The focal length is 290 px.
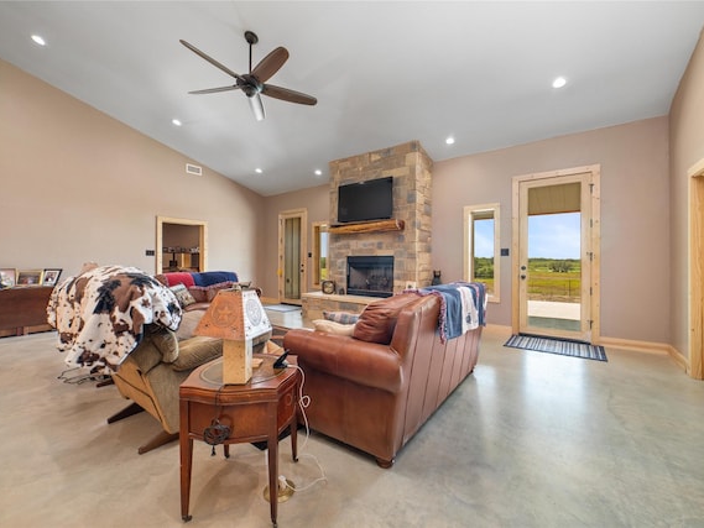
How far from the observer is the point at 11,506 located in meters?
1.35

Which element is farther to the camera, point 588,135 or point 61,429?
point 588,135

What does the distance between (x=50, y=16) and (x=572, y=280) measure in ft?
25.3

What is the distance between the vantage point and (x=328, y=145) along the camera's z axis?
5.30 m

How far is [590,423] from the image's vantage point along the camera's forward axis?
7.04 ft

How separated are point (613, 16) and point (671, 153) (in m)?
2.04

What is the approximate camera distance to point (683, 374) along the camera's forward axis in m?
3.05

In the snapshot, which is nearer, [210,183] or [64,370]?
[64,370]

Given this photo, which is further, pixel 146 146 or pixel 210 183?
pixel 210 183

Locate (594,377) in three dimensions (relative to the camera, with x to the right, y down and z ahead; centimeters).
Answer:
(244, 115, 298)

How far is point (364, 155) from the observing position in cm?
546

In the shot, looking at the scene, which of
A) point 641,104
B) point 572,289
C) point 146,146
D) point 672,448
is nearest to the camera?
point 672,448

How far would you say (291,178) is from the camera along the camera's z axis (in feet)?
22.6

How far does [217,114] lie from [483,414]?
551cm

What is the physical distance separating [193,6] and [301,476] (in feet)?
14.4

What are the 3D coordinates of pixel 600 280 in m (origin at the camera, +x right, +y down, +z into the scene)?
(3.42, 0.22, 4.06)

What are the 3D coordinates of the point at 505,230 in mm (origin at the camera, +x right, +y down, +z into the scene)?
(2449, -540, 4695)

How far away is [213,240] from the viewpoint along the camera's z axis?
700 centimetres

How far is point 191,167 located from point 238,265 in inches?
99.9

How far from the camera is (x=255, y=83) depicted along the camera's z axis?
119 inches

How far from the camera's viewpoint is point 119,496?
4.67ft

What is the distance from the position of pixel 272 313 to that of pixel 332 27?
5072 millimetres

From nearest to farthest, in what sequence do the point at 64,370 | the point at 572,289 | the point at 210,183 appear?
the point at 64,370, the point at 572,289, the point at 210,183
